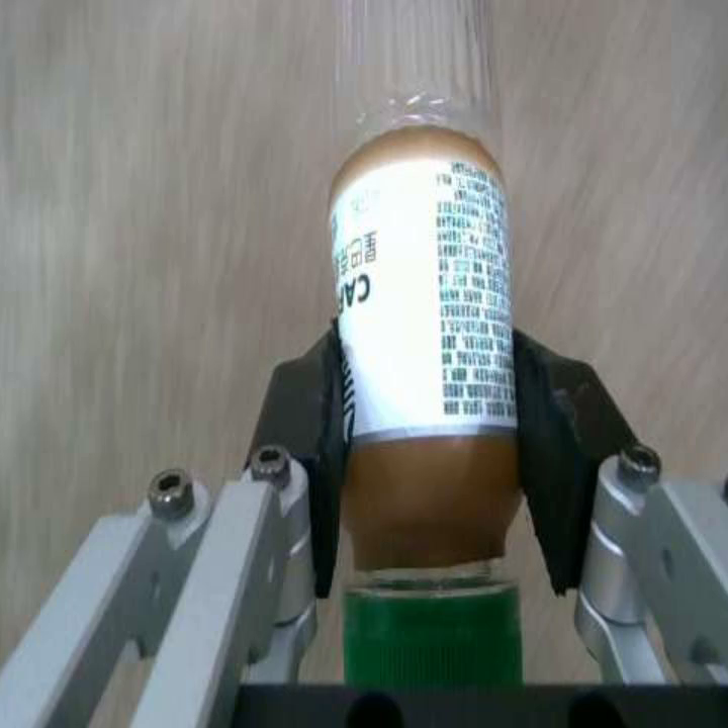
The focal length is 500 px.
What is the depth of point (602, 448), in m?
0.089
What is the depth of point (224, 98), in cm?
27.9
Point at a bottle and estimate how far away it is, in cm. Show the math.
Position in the image: (419, 223)
Endpoints: (342, 344), (511, 338)
Apparent span = √((511 - 342)² + (344 - 338)²) = 169 px
Real span ≈ 4.1 cm
Depth = focal length · real span / apparent span = 500 · 4.1 / 169 = 12.1 cm
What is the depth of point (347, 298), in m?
0.123
